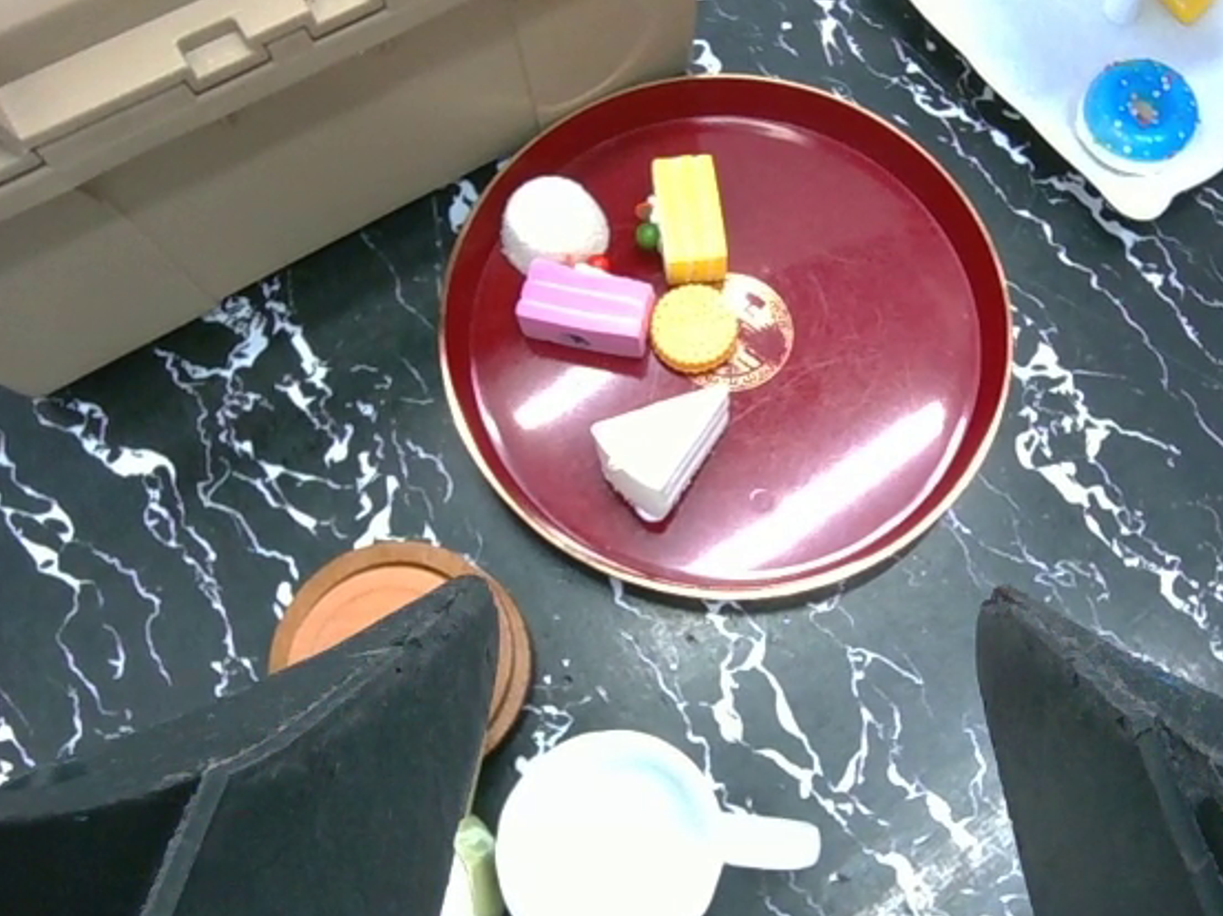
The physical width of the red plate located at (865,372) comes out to 30cm.
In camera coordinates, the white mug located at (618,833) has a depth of 37cm.
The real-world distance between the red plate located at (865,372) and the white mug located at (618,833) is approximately 27cm.
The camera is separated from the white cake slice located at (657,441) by 46cm.
